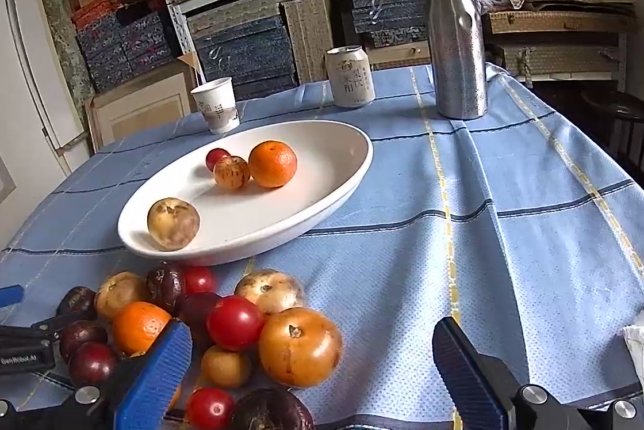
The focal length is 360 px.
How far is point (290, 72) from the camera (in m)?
1.346
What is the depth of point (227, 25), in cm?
124.3
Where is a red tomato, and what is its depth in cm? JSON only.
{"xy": [210, 408], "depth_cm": 15.8}
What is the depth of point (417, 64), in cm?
121.7
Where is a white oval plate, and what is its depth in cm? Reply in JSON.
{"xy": [271, 210], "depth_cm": 31.5}
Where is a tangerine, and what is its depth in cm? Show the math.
Position in the image: (274, 164)
Endpoints: (248, 164), (297, 164)
Size in pixels = 297 − 248 = 49 px
Actual size ≈ 4.6 cm
Depth = focal length × actual size ÷ size in pixels = 360 × 4.6 ÷ 49 = 33.8 cm
